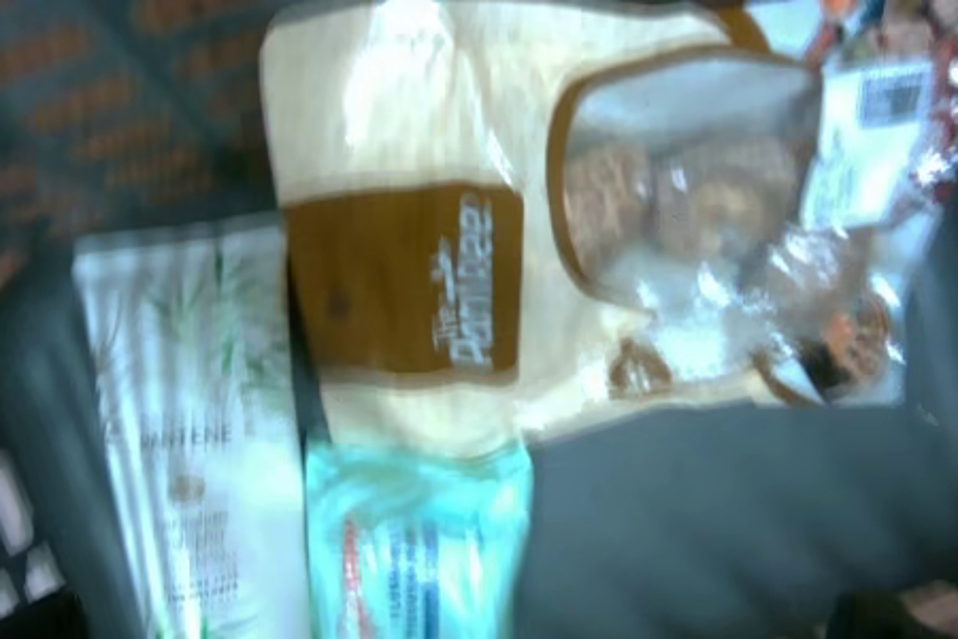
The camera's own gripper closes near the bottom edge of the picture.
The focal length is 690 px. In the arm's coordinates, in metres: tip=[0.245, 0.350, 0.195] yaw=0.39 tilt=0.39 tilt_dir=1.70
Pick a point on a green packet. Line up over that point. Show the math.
Green packet: pixel (418, 520)
Spot straight below the gripper: (400, 445)
Offset right in the image ≈ 0.007 m
Offset up in the image ≈ -0.028 m
Image right, in the arm's axes = (cos(yaw), sin(yaw)) = (cos(0.39), sin(0.39)) = (0.925, 0.380)
Image up, in the arm's axes = (-sin(yaw), cos(yaw)) = (-0.380, 0.925)
Move = offset right · image right + offset up · image up = 0.007 · (0.925, 0.380) + (-0.028) · (-0.380, 0.925) = (0.017, -0.023) m
New position = tip + move = (0.245, 0.350) + (0.017, -0.023) = (0.262, 0.327) m
Distance to move = √(0.017² + (-0.023)²) = 0.029 m
Lined up already (within 0.02 m)? 0.029 ≥ 0.02, so no
